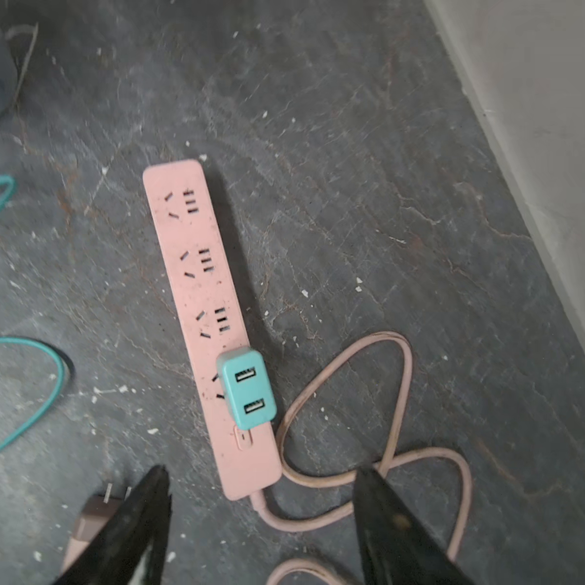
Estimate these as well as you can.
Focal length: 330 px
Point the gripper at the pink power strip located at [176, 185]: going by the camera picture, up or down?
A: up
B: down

A: up

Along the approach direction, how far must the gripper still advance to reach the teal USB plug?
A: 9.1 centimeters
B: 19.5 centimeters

A: 9.1 centimeters

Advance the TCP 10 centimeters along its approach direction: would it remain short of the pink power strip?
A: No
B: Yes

B: Yes

